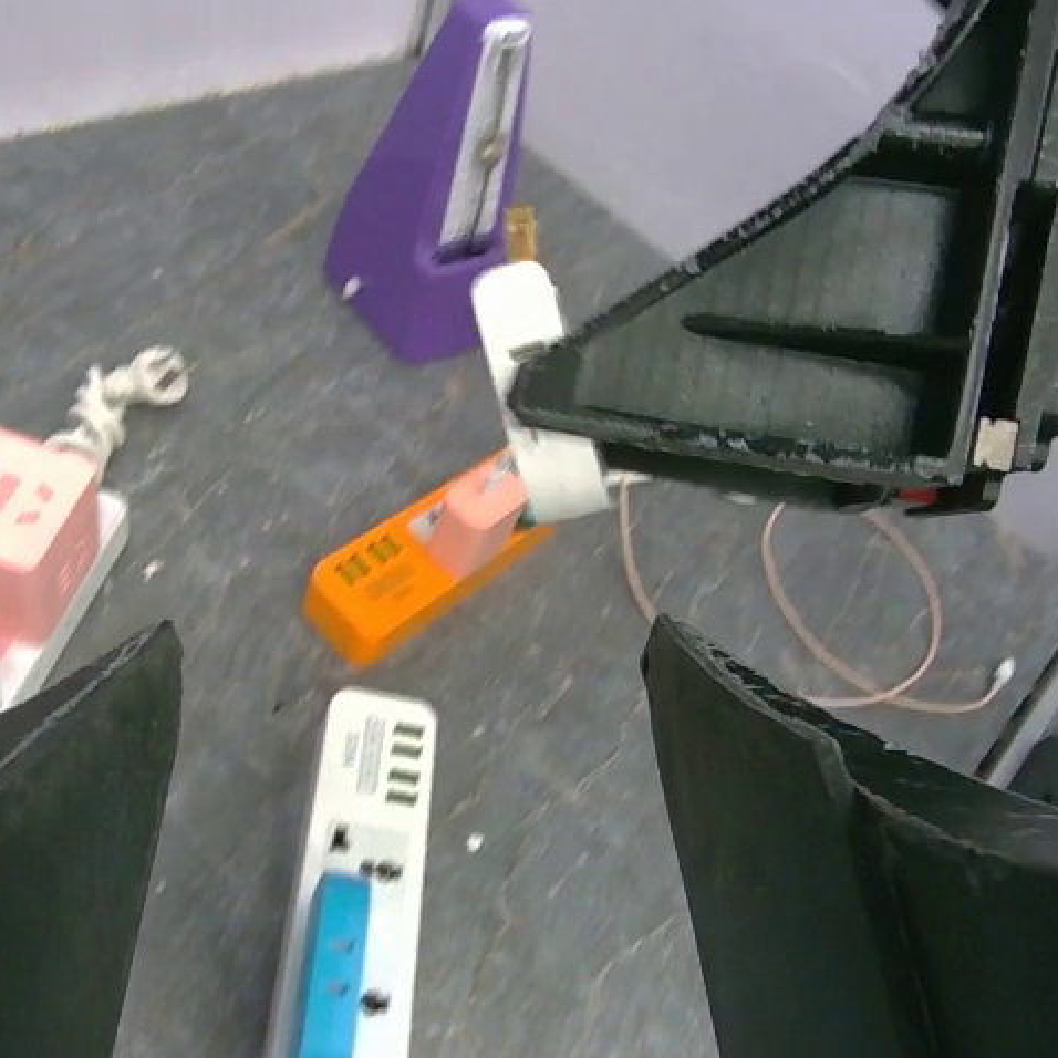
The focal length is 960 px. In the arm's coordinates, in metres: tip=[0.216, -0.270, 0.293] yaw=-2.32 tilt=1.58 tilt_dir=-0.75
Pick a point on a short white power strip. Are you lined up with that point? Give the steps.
Short white power strip: pixel (353, 937)
Spot straight below the gripper: (252, 1053)
Error right in the image ≈ 0.023 m
Error up in the image ≈ 0.017 m
Image right, in the arm's axes = (cos(yaw), sin(yaw)) = (cos(-2.32), sin(-2.32)) = (-0.681, -0.732)
Image up, in the arm's axes = (-sin(yaw), cos(yaw)) = (0.732, -0.681)
Move = error right · image right + error up · image up = 0.023 · (-0.681, -0.732) + 0.017 · (0.732, -0.681) = (-0.003, -0.028) m
Goal = tip + move = (0.216, -0.270) + (-0.003, -0.028) = (0.213, -0.298) m
Distance to move = √((-0.003)² + (-0.028)²) = 0.028 m
Lined up (within 0.02 m)? 0.028 ≥ 0.02, so no
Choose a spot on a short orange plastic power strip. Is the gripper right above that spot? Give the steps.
Short orange plastic power strip: pixel (384, 587)
Spot straight below the gripper: (252, 1053)
Error right in the image ≈ 0.039 m
Error up in the image ≈ 0.197 m
Image right, in the arm's axes = (cos(yaw), sin(yaw)) = (cos(-2.32), sin(-2.32)) = (-0.681, -0.732)
Image up, in the arm's axes = (-sin(yaw), cos(yaw)) = (0.732, -0.681)
Move = error right · image right + error up · image up = 0.039 · (-0.681, -0.732) + 0.197 · (0.732, -0.681) = (0.118, -0.163) m
Goal = tip + move = (0.216, -0.270) + (0.118, -0.163) = (0.334, -0.433) m
Distance to move = √(0.118² + (-0.163)²) = 0.201 m
Lined up (within 0.02 m)? 0.201 ≥ 0.02, so no
